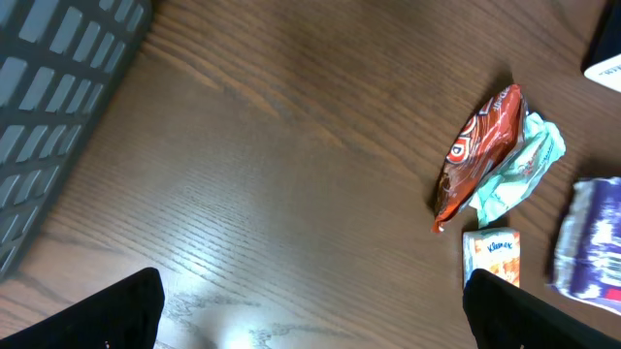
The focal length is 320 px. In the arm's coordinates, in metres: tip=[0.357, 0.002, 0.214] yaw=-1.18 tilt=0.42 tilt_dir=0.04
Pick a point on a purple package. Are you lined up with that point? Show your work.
Purple package: at (587, 252)
Spot straight below the gripper: (277, 194)
Gap right in the image: about 0.302 m
Gap up in the image: about -0.055 m
Image right, in the arm's axes = (cos(yaw), sin(yaw)) = (cos(-1.18), sin(-1.18)) = (0.381, -0.925)
Image up, in the arm's axes = (-sin(yaw), cos(yaw)) = (0.925, 0.381)
Move = gap right * image right + gap up * image up = 0.302 * (0.381, -0.925) + (-0.055) * (0.925, 0.381) = (0.064, -0.300) m
New position = tip + move = (0.357, 0.002) + (0.064, -0.300) = (0.421, -0.298) m
Length of the move = sqrt(0.064^2 + (-0.300)^2) = 0.307 m
Lined up (within 0.02 m)? 0.307 >= 0.02, so no
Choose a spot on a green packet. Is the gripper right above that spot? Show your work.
Green packet: at (506, 187)
Spot straight below the gripper: (277, 194)
Gap right in the image: about 0.217 m
Gap up in the image: about 0.009 m
Image right, in the arm's axes = (cos(yaw), sin(yaw)) = (cos(-1.18), sin(-1.18)) = (0.381, -0.925)
Image up, in the arm's axes = (-sin(yaw), cos(yaw)) = (0.925, 0.381)
Move = gap right * image right + gap up * image up = 0.217 * (0.381, -0.925) + 0.009 * (0.925, 0.381) = (0.091, -0.197) m
New position = tip + move = (0.357, 0.002) + (0.091, -0.197) = (0.448, -0.195) m
Length of the move = sqrt(0.091^2 + (-0.197)^2) = 0.217 m
Lined up (within 0.02 m)? 0.217 >= 0.02, so no
